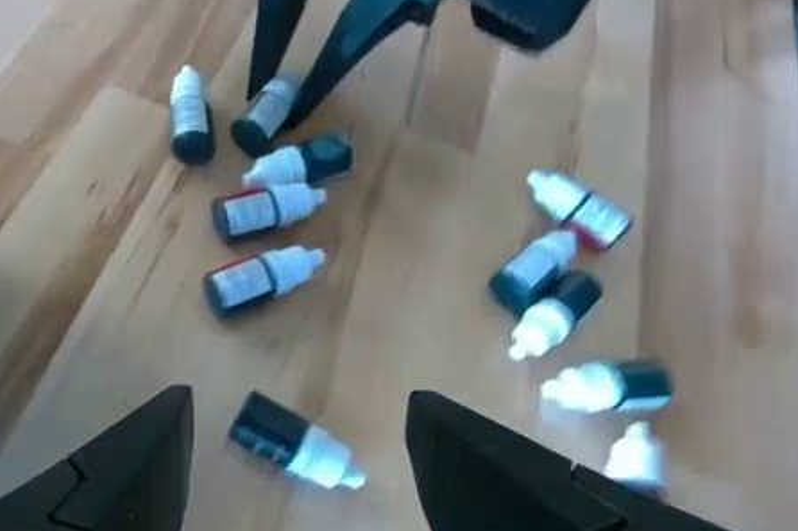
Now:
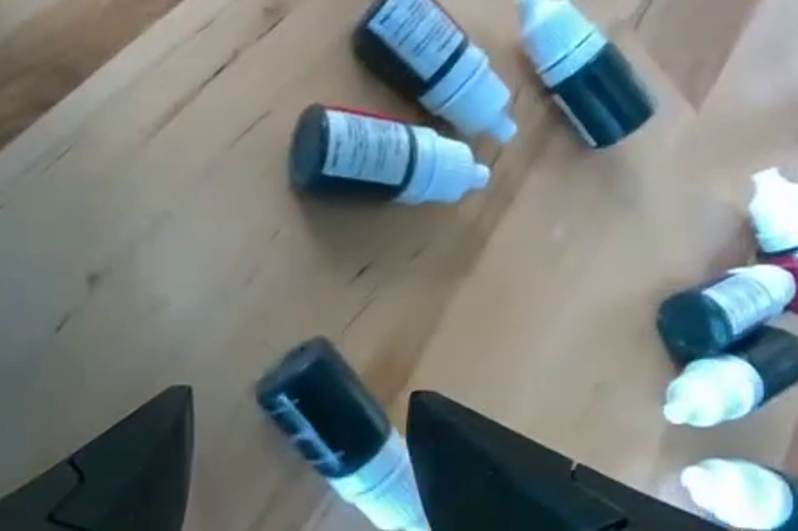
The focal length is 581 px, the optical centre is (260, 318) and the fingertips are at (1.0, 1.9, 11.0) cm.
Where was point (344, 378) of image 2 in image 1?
[272, 405]
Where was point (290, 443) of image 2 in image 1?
[255, 454]
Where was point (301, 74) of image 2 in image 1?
[195, 257]
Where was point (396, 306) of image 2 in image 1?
[305, 355]
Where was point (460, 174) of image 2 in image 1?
[302, 264]
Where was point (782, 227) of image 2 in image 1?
[557, 204]
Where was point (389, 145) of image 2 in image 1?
[253, 275]
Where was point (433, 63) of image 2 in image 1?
[270, 217]
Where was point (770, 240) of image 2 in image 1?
[555, 213]
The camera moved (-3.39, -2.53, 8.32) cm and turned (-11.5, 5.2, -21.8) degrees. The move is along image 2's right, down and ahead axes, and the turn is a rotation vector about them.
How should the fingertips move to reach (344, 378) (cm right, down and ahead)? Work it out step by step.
Same point in image 1: (272, 405)
Lens distortion: small
Corrected for the turn = (272, 405) rotated by (11.5, -5.2, 21.8) degrees = (209, 279)
Disparity in x = 209 - 344 = -135 px
Pixels from centre = 209 - 260 = -51 px
Depth = (focal length · move right - pixels from centre · move ahead) / disparity = (581 · (-3.39) - (-51) · 8.32) / (-135) = (-1969.59 - (-424.32)) / (-135) = -1545.27 / (-135) = 11.4 cm
Right of the camera = (x - centre x) · depth / focal length = (344 - 260) · 11.4 / 581 = 1.6 cm
Down from the camera = (y - centre y) · depth / focal length = (378 - 318) · 11.4 / 581 = 1.2 cm
Offset = (right, down, depth) - fingertips = (1.6, 1.2, 11.4) - (1.0, 1.9, 11.0) = (0.6, -0.7, 0.4) cm
Between the fingers? maybe
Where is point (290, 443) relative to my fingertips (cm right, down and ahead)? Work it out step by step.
Same point in image 1: (255, 454)
Lens distortion: small
Corrected for the turn = (255, 454) rotated by (11.5, -5.2, 21.8) degrees = (176, 317)
Disparity in y = 317 - 443 = -126 px
Pixels from centre = 317 - 318 = -1 px
Depth = (focal length · move down - pixels from centre · move ahead) / disparity = (581 · (-2.53) - (-1) · 8.32) / (-126) = (-1469.93 - (-8.32)) / (-126) = -1461.61 / (-126) = 11.6 cm
Right of the camera = (x - centre x) · depth / focal length = (290 - 260) · 11.6 / 581 = 0.6 cm
Down from the camera = (y - centre y) · depth / focal length = (443 - 318) · 11.6 / 581 = 2.5 cm
Offset = (right, down, depth) - fingertips = (0.6, 2.5, 11.6) - (1.0, 1.9, 11.0) = (-0.4, 0.6, 0.6) cm
Between the fingers? yes
